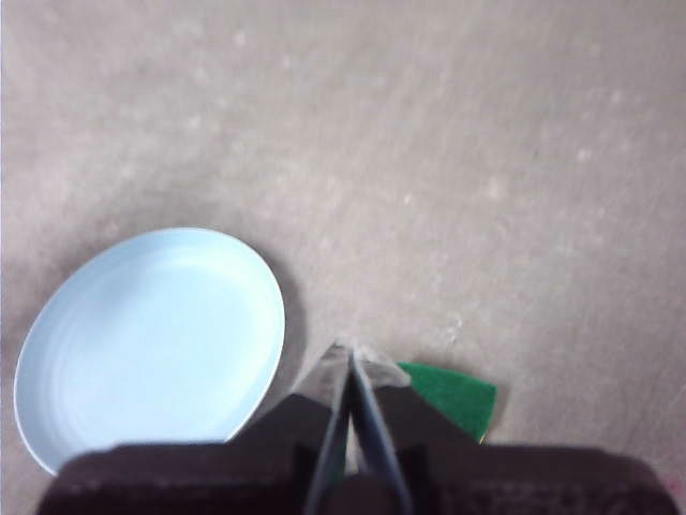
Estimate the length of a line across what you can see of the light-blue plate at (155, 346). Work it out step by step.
Actual size: about 19.9 cm
Opposite edges: (17, 368), (283, 318)
Size in pixels = sqrt((283 - 17)^2 + (368 - 318)^2) = 271 px
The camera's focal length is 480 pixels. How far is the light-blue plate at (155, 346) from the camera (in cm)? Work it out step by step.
Depth = focal length * actual size / size in pixels = 480 * 19.9 / 271 = 35.2 cm
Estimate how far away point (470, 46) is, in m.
0.540
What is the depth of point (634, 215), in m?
0.395
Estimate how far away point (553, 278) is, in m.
0.373
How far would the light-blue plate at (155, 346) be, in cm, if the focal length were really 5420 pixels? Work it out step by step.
Depth = focal length * actual size / size in pixels = 5420 * 19.9 / 271 = 398.0 cm
